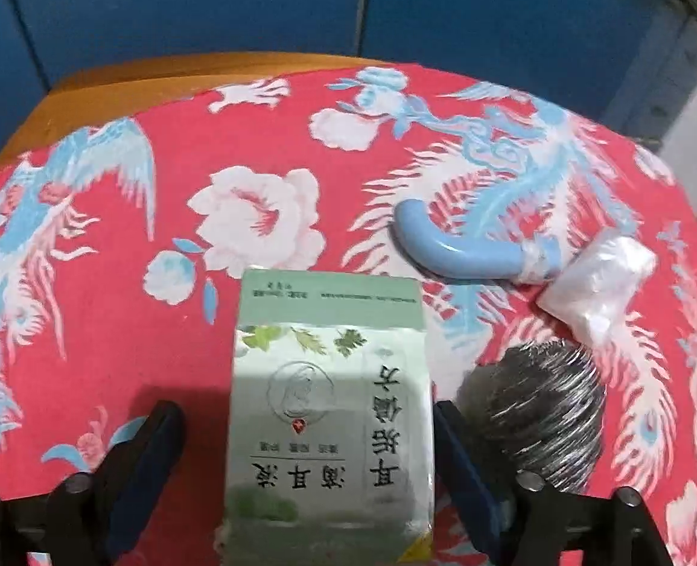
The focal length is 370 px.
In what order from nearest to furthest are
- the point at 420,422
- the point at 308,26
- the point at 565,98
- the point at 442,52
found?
the point at 420,422
the point at 308,26
the point at 442,52
the point at 565,98

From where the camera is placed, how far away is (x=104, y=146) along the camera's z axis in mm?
171

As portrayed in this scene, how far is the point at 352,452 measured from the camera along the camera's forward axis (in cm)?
8.5

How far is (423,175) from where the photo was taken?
17.8cm

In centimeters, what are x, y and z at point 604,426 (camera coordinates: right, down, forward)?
(11.2, 5.8, 12.4)

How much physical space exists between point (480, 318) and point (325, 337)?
0.239 feet

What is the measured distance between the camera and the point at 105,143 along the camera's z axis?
0.173m

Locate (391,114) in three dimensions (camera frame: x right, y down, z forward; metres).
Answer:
(0.027, -0.098, 0.201)

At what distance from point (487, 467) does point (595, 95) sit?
0.902m

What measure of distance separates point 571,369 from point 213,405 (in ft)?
0.380

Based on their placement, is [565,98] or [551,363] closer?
[551,363]

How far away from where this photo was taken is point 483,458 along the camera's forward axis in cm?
8.2

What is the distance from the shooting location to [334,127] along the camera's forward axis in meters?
0.189

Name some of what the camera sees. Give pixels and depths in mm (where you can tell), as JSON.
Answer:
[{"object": "steel wool scourer", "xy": [537, 413], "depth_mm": 94}, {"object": "desk", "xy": [87, 353], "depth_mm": 116}, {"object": "pale green packet", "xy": [332, 437], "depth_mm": 86}, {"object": "small clear plastic bag", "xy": [597, 283]}]

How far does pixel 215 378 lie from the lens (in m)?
0.119

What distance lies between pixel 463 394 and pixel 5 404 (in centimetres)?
18.4

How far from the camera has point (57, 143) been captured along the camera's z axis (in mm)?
172

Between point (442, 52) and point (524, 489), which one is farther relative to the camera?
point (442, 52)
